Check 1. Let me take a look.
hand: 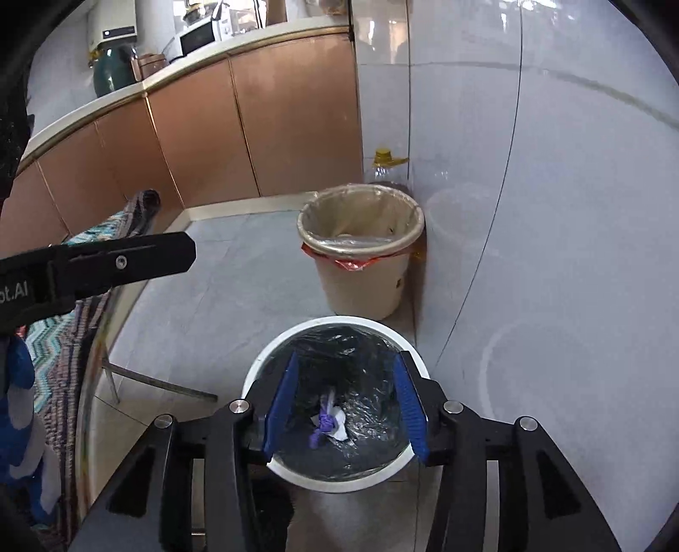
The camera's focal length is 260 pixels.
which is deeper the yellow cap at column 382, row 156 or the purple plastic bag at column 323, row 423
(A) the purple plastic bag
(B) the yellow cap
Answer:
B
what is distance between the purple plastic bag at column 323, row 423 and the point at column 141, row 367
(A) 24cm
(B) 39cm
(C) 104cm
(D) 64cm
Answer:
D
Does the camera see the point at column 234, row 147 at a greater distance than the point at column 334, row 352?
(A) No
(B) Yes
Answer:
B
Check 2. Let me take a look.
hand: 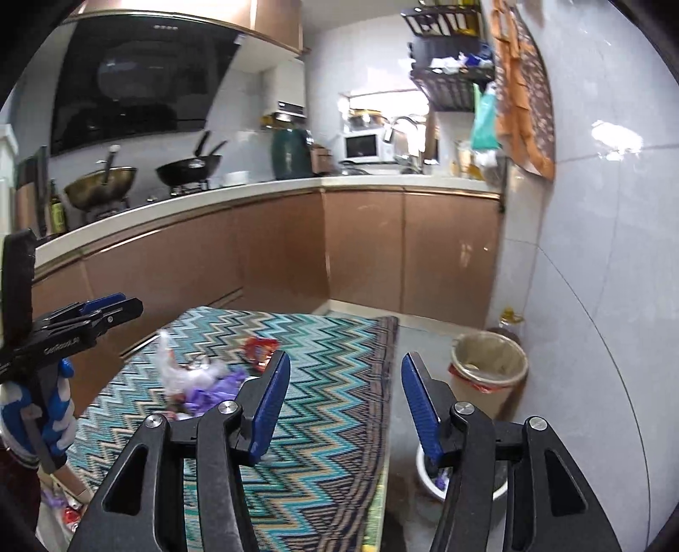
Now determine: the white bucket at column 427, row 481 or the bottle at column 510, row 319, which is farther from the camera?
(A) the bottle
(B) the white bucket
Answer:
A
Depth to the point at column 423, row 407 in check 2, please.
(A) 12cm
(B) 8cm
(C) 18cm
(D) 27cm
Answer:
B
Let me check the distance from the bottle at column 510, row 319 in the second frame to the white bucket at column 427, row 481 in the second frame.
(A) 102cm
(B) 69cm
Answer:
B
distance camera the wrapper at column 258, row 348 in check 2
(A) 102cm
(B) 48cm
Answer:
B
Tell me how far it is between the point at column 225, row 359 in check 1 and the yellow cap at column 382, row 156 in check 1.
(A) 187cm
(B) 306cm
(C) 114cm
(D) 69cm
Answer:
D
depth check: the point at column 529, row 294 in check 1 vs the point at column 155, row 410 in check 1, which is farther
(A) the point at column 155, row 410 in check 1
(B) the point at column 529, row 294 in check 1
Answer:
A
